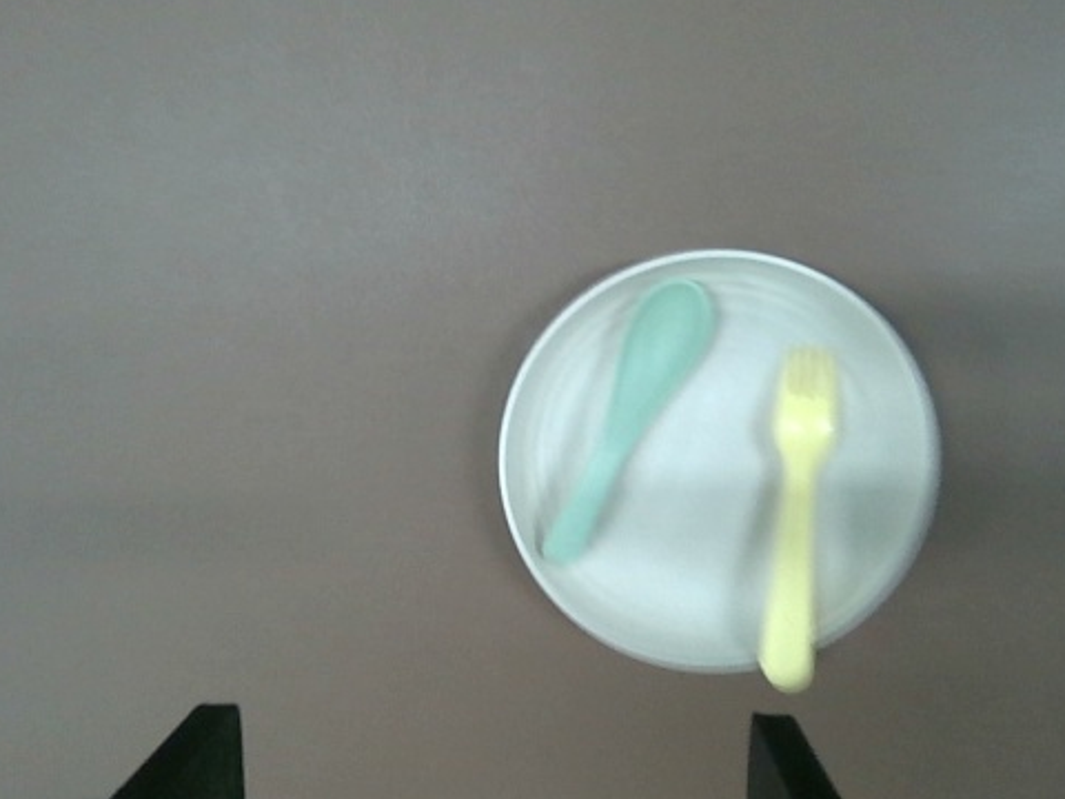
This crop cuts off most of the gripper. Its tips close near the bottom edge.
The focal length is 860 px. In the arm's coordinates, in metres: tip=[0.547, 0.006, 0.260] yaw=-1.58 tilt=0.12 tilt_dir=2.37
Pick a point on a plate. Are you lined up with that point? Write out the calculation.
Plate: pixel (722, 547)
Where the gripper would land: (573, 470)
Error right in the picture ≈ 0.072 m
Error up in the picture ≈ -0.041 m
Picture right, in the arm's axes = (cos(yaw), sin(yaw)) = (cos(-1.58), sin(-1.58)) = (-0.009, -1.000)
Picture up, in the arm's axes = (-sin(yaw), cos(yaw)) = (1.000, -0.009)
Move = error right × picture right + error up × picture up = 0.072 × (-0.009, -1.000) + (-0.041) × (1.000, -0.009) = (-0.042, -0.072) m
Target = tip + move = (0.547, 0.006) + (-0.042, -0.072) = (0.505, -0.066) m
Distance to move = √((-0.042)² + (-0.072)²) = 0.083 m
Lined up (within 0.02 m)? 0.083 ≥ 0.02, so no
